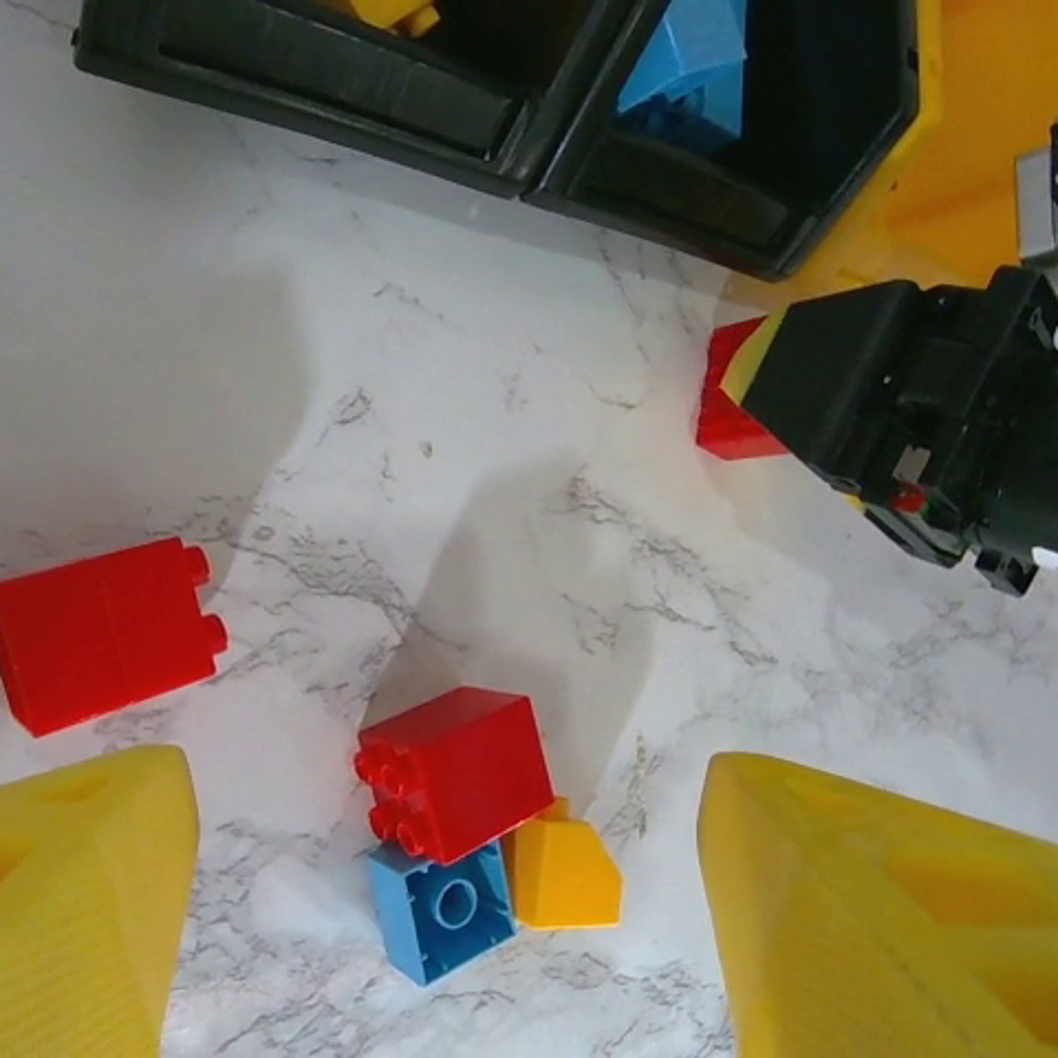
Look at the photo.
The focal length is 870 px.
In camera-relative terms, what left/right, up/down and forward/back movement carries the blue brick at [439, 909] to the position of the red cube at [455, 772]?
a: 0.004 m to the right, 0.038 m up, 0.007 m back
b: 0.004 m to the right, 0.038 m down, 0.007 m back
Answer: a
Horizontal direction for moving the longer red brick at [100, 633] to the blue brick at [439, 909]? (left/right)
a: left
b: right
Answer: b
From the camera's view, to reach the yellow brick at [565, 871], which way must the longer red brick at [100, 633] travel horizontally?
a: left
b: right
Answer: b
Is the yellow brick at [565, 871] narrow enough for fingers limited to a 0.046 m opening?
a: No
b: Yes
Answer: b
To head to the longer red brick at [100, 633], should the yellow brick at [565, 871] move down or up in the image?
a: down
b: up
Answer: b
